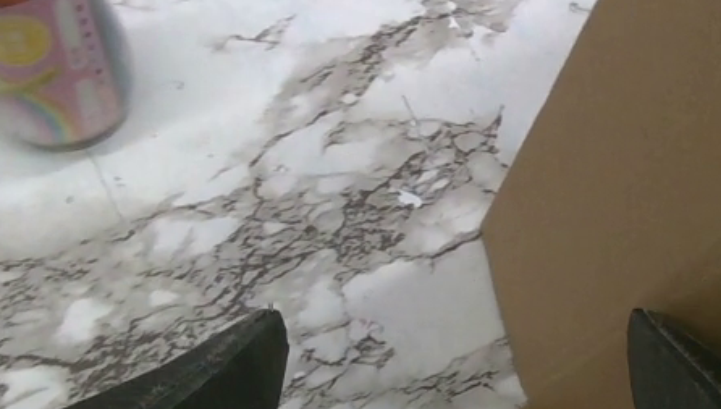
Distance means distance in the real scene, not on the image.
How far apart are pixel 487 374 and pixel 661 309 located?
101 mm

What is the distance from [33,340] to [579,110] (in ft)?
0.57

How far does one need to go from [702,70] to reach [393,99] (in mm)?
170

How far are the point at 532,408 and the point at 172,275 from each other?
0.409 feet

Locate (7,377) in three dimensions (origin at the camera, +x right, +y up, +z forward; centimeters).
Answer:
(-10.1, -5.1, 22.1)

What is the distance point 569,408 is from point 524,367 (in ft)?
0.10

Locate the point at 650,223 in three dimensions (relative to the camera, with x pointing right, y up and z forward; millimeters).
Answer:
(60, -4, 137)

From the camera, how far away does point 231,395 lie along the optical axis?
0.399ft

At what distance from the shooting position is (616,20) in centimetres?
13.9

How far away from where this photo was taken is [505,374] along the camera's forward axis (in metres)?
0.23

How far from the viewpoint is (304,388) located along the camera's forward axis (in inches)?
8.85

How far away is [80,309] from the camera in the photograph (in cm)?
23.1

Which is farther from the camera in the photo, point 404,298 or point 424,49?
point 424,49

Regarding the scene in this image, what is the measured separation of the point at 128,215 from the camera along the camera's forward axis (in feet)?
0.81

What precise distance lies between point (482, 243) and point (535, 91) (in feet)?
0.24

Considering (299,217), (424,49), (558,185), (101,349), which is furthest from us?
(424,49)

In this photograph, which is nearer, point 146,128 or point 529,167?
point 529,167

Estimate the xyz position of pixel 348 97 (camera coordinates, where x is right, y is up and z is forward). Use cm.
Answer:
(-0.3, 4.0, 27.5)

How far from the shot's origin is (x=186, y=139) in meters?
0.26

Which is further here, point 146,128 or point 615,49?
point 146,128

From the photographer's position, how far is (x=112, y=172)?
253 millimetres

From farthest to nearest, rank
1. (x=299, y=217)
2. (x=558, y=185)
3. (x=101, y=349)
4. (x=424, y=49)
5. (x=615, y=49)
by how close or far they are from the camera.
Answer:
(x=424, y=49) > (x=299, y=217) > (x=101, y=349) > (x=558, y=185) > (x=615, y=49)

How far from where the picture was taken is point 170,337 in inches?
9.04
